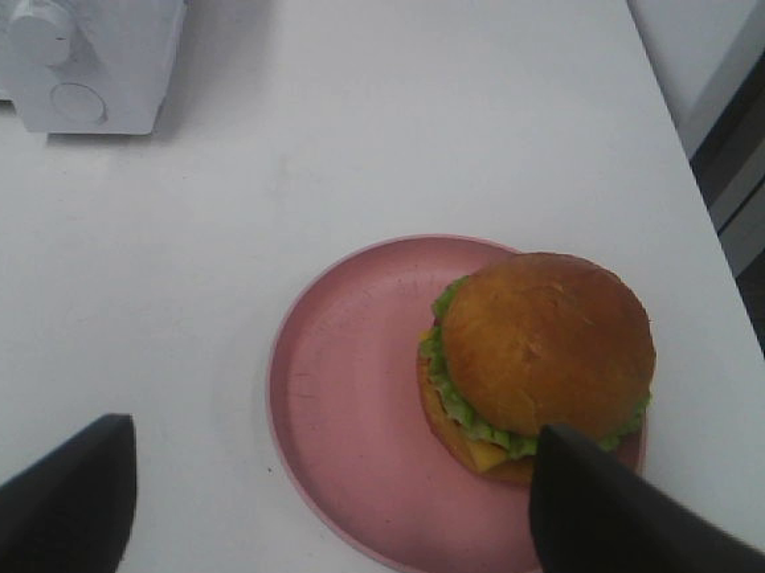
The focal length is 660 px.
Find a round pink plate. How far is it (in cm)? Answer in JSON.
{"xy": [342, 398], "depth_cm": 38.6}
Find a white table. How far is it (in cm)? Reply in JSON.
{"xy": [315, 131], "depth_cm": 51.4}
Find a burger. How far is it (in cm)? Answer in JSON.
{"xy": [539, 364], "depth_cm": 29.7}
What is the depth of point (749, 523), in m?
0.357
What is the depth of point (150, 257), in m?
0.449
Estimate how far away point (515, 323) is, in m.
0.306
